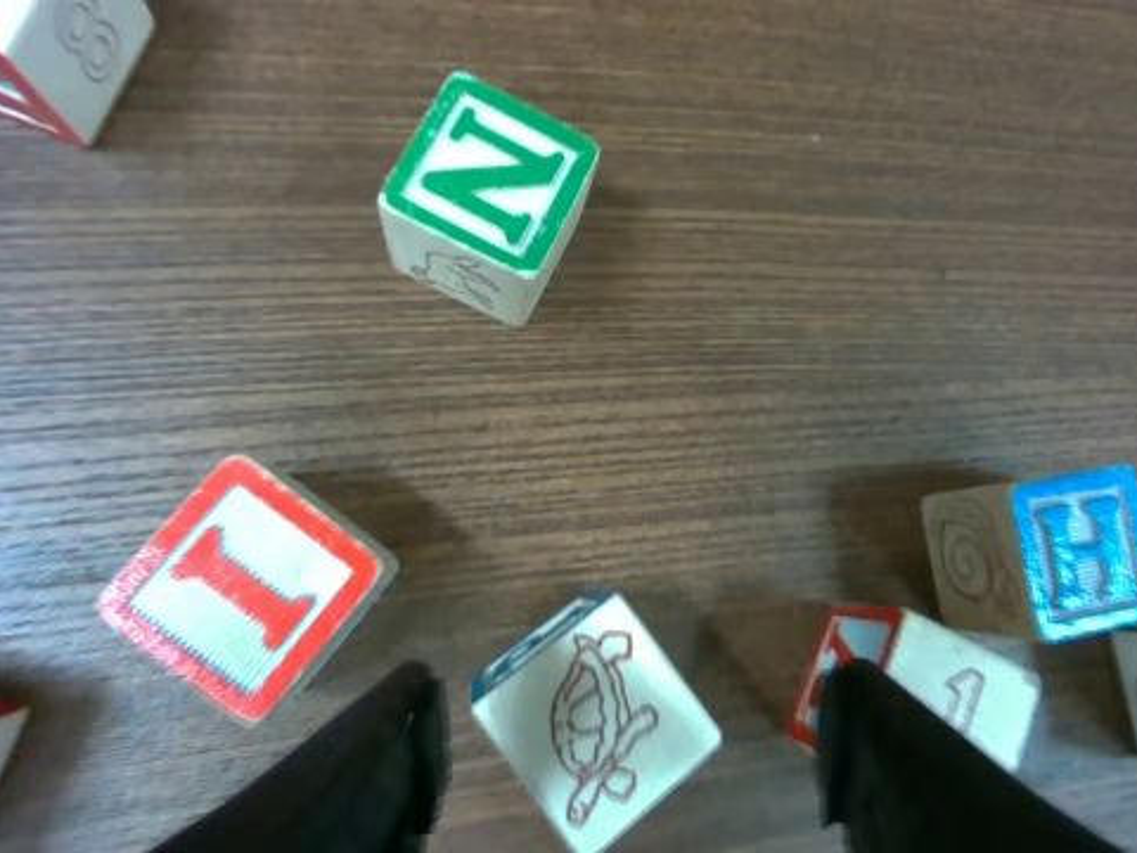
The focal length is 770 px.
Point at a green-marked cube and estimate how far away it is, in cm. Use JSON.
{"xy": [486, 188], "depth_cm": 13.4}
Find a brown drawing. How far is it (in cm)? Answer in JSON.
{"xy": [602, 726], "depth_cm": 12.3}
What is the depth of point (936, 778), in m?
0.07
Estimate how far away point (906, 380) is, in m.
0.18
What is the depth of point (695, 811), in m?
0.16
